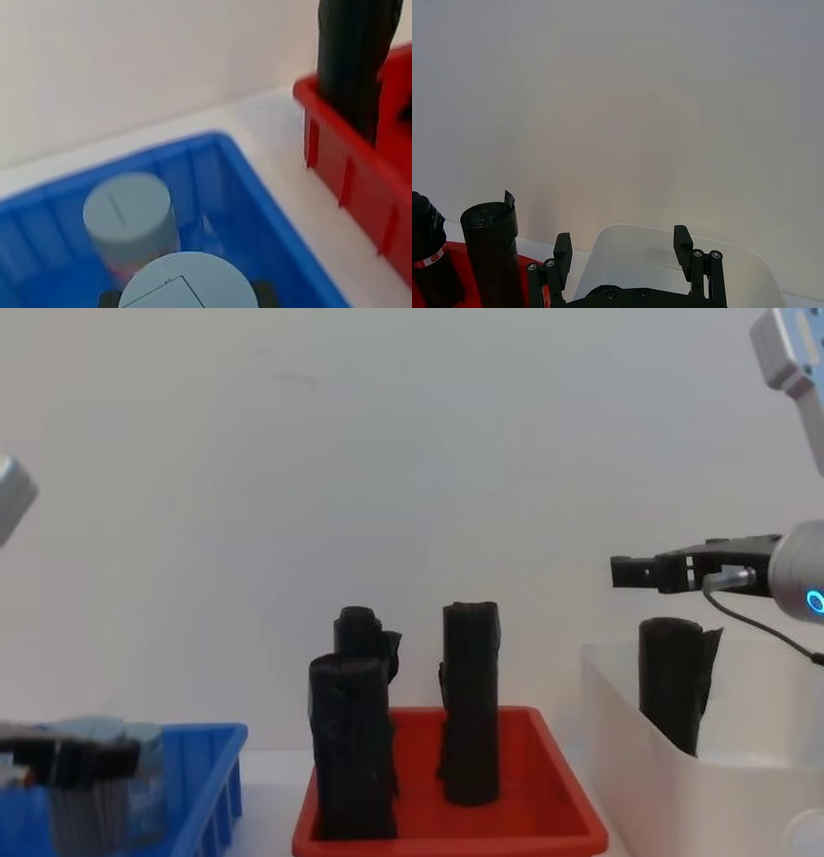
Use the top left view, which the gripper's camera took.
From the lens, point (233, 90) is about 448 millimetres away.
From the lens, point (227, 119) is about 434 millimetres away.
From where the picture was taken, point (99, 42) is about 370 millimetres away.
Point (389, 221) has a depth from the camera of 279 millimetres.
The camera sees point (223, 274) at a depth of 178 millimetres.
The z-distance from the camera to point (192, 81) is 425 millimetres.
